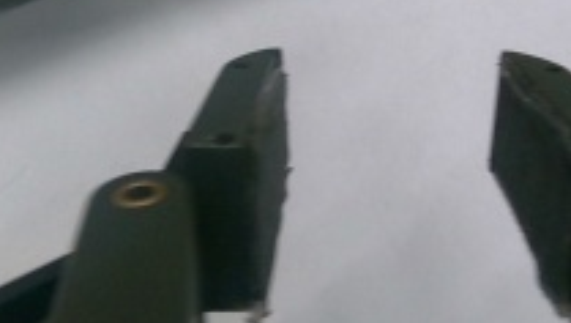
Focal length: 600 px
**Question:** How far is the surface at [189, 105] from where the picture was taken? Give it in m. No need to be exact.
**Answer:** About 0.19 m

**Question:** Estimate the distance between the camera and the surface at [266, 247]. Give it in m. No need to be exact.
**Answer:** About 0.09 m

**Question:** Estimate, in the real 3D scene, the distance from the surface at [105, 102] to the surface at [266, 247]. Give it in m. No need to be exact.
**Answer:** About 0.12 m

